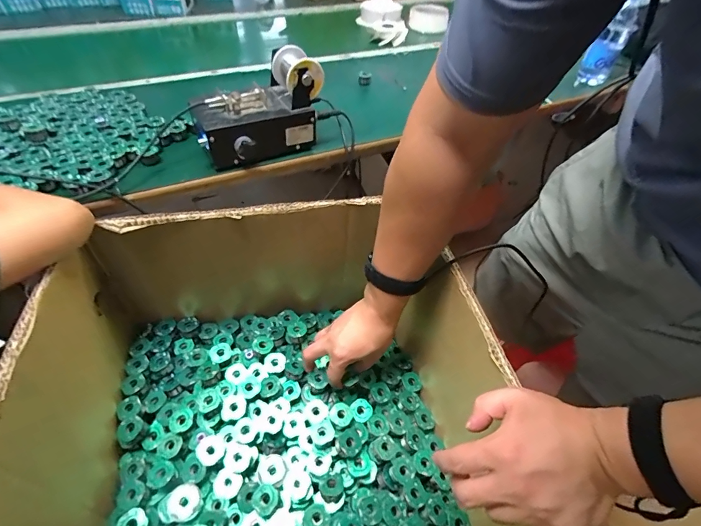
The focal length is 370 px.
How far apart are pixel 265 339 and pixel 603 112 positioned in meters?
0.583

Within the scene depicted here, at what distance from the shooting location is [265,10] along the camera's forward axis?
132.3 centimetres

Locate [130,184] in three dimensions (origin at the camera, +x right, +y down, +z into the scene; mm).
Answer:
(-331, -117, 557)

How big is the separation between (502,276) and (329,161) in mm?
397

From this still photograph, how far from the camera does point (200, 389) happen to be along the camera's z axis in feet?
1.782

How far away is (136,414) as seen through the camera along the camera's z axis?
1.647 feet

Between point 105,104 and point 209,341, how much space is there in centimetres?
49.8

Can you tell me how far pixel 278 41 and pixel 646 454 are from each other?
58.71 inches

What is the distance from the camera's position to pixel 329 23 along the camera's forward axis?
136.5 cm

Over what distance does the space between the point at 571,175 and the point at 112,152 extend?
71.0 centimetres

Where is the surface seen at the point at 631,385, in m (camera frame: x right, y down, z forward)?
(0.340, 0.148, 0.448)

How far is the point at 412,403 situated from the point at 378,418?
0.064 metres

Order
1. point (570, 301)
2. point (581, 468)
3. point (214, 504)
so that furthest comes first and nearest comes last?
1. point (570, 301)
2. point (214, 504)
3. point (581, 468)

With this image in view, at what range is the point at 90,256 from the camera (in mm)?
466

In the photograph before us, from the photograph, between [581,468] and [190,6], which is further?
[190,6]

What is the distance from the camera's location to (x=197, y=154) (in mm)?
607

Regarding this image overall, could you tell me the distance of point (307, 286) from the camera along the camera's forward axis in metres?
0.613

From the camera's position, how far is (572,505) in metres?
0.274

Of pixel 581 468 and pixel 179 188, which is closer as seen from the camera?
pixel 581 468

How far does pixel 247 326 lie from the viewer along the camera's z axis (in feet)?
2.064

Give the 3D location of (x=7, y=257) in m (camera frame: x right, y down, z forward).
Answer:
(-0.324, -0.005, 0.349)

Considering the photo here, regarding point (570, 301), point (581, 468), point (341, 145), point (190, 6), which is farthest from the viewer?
point (190, 6)

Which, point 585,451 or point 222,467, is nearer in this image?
point 585,451
